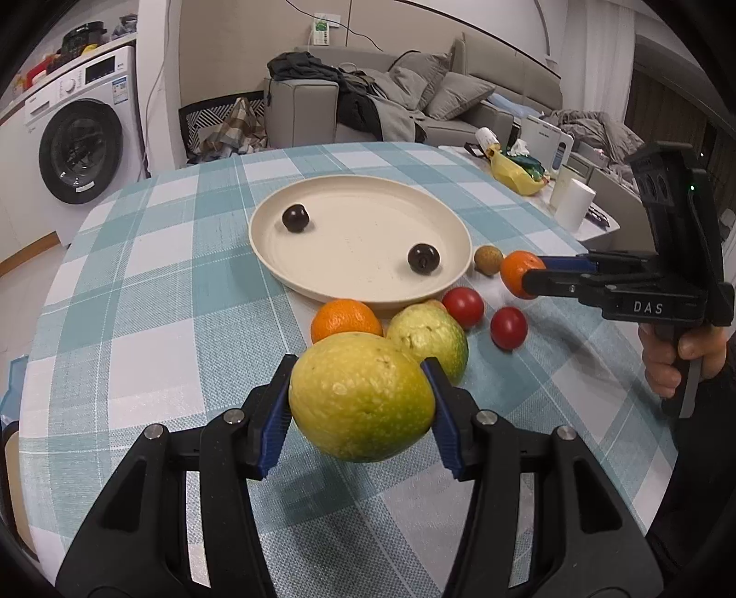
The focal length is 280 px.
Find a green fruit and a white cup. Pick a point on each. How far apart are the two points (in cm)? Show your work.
Green fruit: pixel (430, 336), depth ≈ 15.3 cm
White cup: pixel (575, 203), depth ≈ 57.0 cm
Difference in the image plane ≈ 59.5 cm
Depth difference = 57.0 - 15.3 = 41.7 cm
Distance = √(difference in the image plane² + depth difference²) = √(59.5² + 41.7²) = 72.7 cm
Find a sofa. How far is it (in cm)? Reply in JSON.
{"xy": [452, 133], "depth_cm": 131.9}
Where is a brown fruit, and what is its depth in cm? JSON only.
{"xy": [488, 260], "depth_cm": 26.5}
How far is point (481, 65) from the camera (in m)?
1.637
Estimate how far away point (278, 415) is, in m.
0.083
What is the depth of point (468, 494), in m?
0.128
